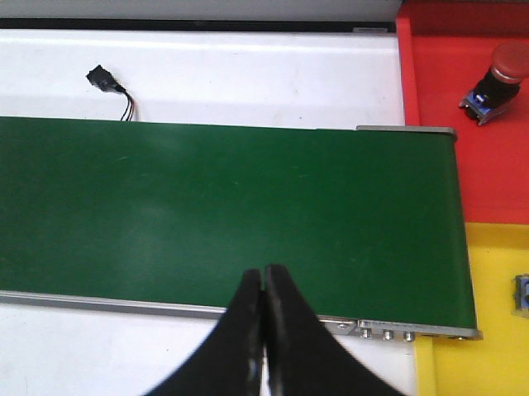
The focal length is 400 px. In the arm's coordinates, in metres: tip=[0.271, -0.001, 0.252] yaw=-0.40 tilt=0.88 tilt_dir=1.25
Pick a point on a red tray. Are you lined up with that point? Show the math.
Red tray: at (449, 40)
Where the gripper would land if lowered straight down: (297, 363)
Error right in the picture ≈ 0.184 m
Error up in the picture ≈ 0.322 m
Picture right, in the arm's axes = (cos(yaw), sin(yaw)) = (cos(-0.40), sin(-0.40)) = (0.921, -0.389)
Picture up, in the arm's axes = (-sin(yaw), cos(yaw)) = (0.389, 0.921)
Move = error right * picture right + error up * picture up = 0.184 * (0.921, -0.389) + 0.322 * (0.389, 0.921) = (0.295, 0.225) m
New position = tip + move = (0.271, -0.001) + (0.295, 0.225) = (0.566, 0.224) m
Length of the move = sqrt(0.295^2 + 0.225^2) = 0.371 m
Lined up (within 0.02 m)? 0.371 >= 0.02, so no
